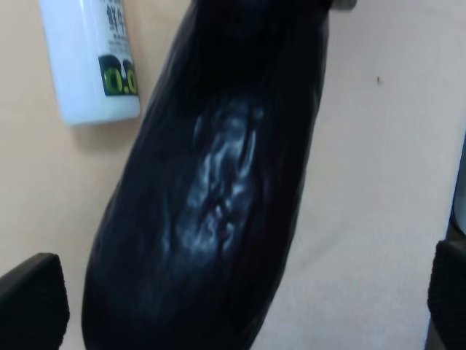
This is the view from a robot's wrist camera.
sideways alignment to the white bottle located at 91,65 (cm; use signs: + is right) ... -9.3
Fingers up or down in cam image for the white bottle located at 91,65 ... up
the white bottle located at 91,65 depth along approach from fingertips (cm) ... 19.2
